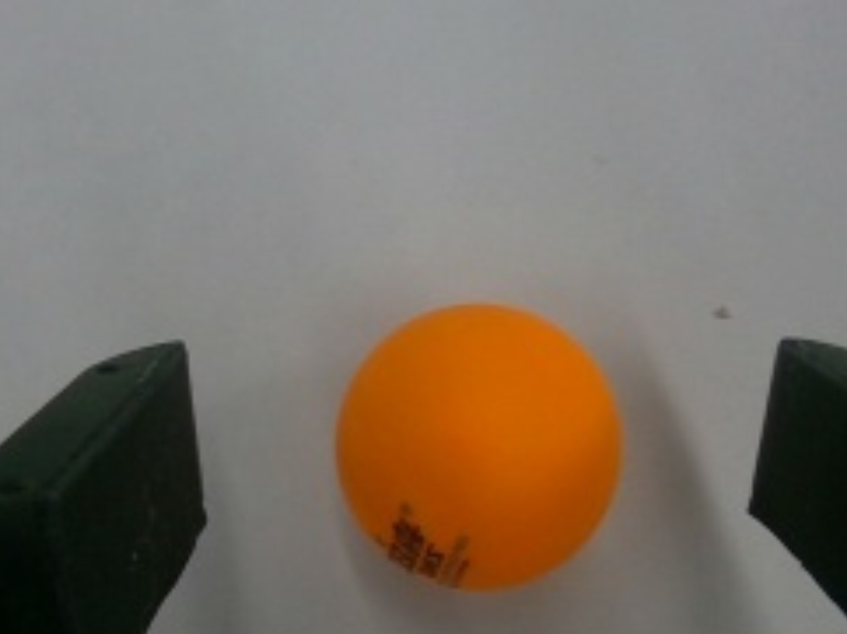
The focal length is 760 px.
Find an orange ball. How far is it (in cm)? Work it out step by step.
Position in the image: (481, 446)
Edges: (337, 448), (621, 448)
Apparent span = 621 - 337 = 284 px
Actual span ≈ 3.7 cm
Depth = focal length × actual span / apparent span = 760 × 3.7 / 284 = 9.9 cm
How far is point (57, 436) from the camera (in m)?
0.075
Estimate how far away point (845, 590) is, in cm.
8.5
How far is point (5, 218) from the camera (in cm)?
14.0
